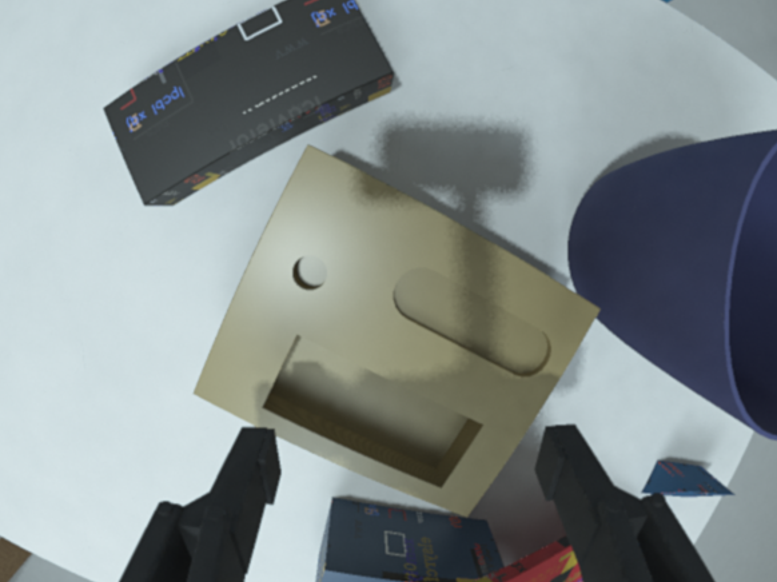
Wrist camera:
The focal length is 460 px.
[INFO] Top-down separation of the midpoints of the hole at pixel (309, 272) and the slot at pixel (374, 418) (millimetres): 66
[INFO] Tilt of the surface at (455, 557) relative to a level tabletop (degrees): 90
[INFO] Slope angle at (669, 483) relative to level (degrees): 90
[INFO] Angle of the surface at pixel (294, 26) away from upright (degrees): 90
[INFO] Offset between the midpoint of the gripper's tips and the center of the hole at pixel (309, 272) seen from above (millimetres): 66
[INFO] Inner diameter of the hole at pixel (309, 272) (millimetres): 14
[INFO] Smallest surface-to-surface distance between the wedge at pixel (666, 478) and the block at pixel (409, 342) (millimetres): 143
